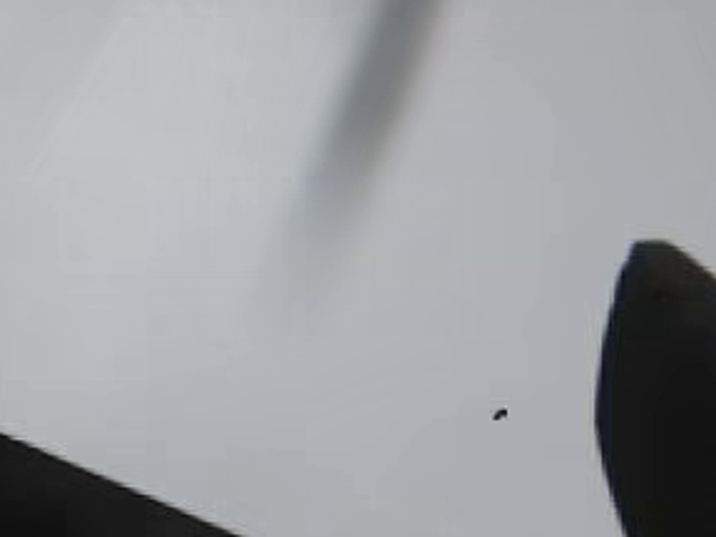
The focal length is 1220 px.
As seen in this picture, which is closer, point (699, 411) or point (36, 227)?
point (699, 411)

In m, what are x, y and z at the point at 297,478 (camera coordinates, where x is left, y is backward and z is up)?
(0.016, -0.330, -0.054)

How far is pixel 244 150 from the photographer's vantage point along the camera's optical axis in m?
0.35

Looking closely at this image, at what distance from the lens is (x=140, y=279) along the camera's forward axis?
1.117ft

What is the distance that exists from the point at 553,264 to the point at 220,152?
0.325 feet

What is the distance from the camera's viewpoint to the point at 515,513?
1.083ft

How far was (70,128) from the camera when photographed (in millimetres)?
349

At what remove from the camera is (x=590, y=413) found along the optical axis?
33.6 cm

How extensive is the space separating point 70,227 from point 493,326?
12.1cm

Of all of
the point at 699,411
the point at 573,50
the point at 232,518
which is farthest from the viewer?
the point at 573,50

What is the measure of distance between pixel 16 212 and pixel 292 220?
0.08m

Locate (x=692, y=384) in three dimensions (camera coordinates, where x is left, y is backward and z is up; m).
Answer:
(-0.027, -0.101, -0.009)

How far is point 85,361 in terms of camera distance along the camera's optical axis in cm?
33.5

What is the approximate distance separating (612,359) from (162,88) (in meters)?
0.25

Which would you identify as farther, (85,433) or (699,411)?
(85,433)

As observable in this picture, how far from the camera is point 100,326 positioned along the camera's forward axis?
337mm

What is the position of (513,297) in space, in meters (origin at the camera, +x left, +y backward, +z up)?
(-0.043, -0.342, -0.007)

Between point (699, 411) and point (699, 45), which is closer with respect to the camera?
point (699, 411)

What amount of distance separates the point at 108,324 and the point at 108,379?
1.5 cm

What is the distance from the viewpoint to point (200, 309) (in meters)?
0.34

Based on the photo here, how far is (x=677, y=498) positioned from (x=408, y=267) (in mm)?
236

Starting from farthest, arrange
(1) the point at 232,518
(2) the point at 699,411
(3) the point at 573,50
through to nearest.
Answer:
1. (3) the point at 573,50
2. (1) the point at 232,518
3. (2) the point at 699,411

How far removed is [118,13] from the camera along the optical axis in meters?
0.36
